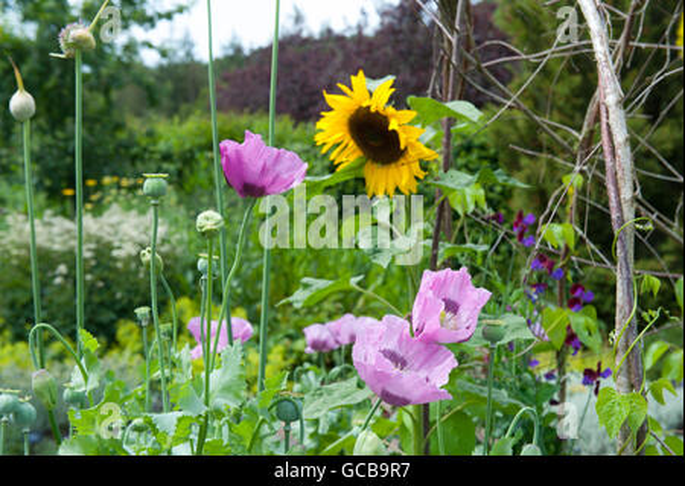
the yellow sunflower at pixel column 373, row 137 z-depth: 1.258 m
more distant of the green leaf at pixel column 318, row 290 / the purple poppy flower at pixel column 402, row 364: the green leaf
the point at column 589, row 3 distance from lens: 1.118 m
how much farther the point at column 361, row 116 is than the thin green stalk at pixel column 78, row 198: 0.280 m
the purple poppy flower at pixel column 402, row 364 ↔ the yellow sunflower at pixel column 373, row 137 distance: 0.382 m
the point at column 364, row 111 distance from viewpoint: 1.250 m
